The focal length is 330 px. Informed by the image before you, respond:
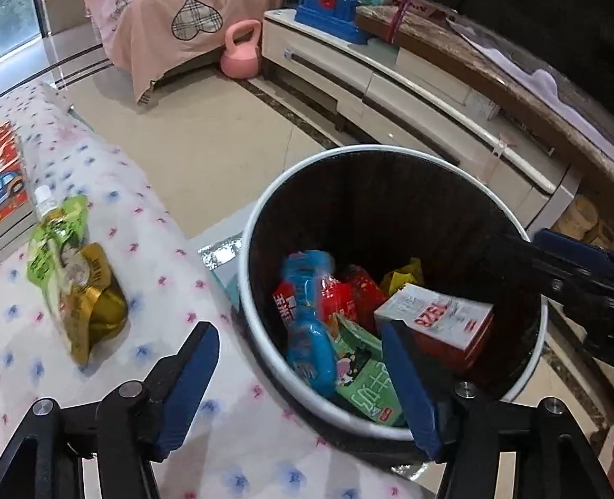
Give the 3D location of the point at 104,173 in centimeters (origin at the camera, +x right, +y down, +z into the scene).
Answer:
(-17.3, -6.5, 23.4)

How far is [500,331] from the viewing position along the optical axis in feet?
0.651

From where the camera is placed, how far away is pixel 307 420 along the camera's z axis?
150mm

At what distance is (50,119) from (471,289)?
0.485 metres

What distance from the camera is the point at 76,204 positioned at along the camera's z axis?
19.1 centimetres

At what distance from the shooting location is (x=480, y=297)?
23.4 centimetres

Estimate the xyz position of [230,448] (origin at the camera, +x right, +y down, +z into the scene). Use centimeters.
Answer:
(-3.8, 10.2, 14.1)

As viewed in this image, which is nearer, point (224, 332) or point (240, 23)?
point (224, 332)

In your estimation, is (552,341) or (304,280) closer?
(304,280)

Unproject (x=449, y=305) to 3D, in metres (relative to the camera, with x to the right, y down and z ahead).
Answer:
(0.100, 0.039, 0.211)

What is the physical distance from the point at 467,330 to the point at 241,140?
984 millimetres

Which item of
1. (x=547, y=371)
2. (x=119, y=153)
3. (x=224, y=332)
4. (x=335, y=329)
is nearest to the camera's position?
(x=224, y=332)

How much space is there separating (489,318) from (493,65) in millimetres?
753

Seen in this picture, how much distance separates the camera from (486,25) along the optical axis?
0.653 m

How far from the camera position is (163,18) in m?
0.888

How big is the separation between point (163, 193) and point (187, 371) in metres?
0.894

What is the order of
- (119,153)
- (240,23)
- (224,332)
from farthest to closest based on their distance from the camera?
(240,23), (119,153), (224,332)

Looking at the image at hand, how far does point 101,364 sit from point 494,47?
3.469ft

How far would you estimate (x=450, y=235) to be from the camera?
260mm

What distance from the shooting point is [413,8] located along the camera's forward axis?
0.802 m

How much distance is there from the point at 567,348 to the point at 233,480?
1.006 meters

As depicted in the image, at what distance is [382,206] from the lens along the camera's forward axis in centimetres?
27.4

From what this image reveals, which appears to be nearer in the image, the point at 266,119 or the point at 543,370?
the point at 543,370
